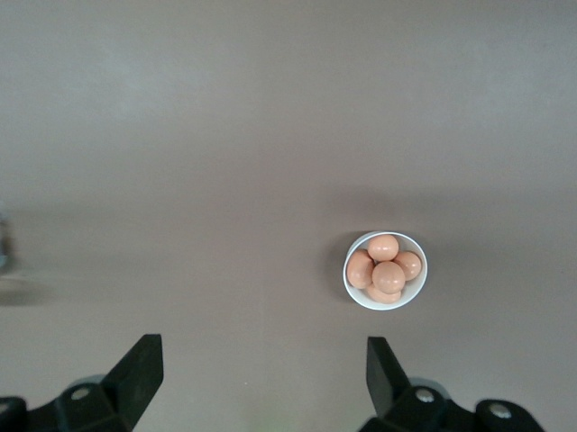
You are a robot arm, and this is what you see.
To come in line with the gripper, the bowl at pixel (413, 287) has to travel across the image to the left.
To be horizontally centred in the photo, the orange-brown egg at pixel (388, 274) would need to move left.
